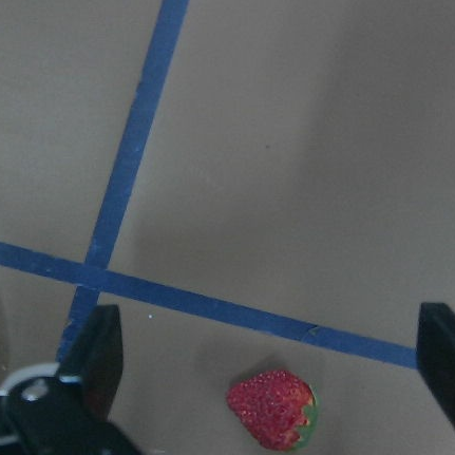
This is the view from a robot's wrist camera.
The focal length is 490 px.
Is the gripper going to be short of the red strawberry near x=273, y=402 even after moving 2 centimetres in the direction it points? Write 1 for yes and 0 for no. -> 1
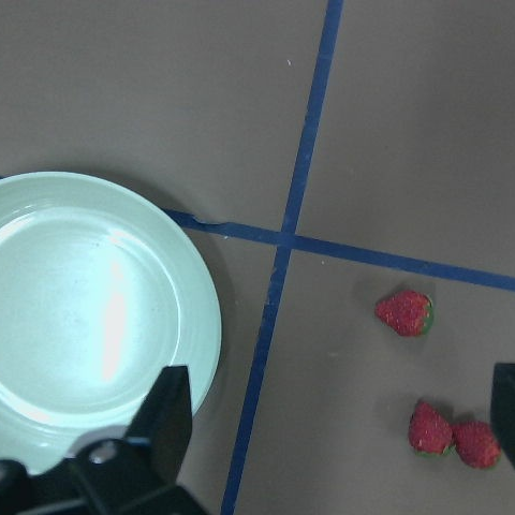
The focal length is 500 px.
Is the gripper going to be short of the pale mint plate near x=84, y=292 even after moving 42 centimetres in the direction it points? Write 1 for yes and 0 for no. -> 0
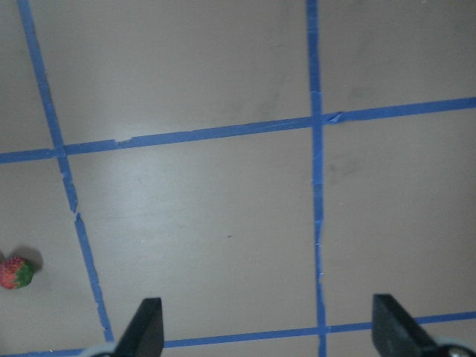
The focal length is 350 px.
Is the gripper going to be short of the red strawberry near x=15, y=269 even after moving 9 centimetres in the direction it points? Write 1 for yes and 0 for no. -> 1
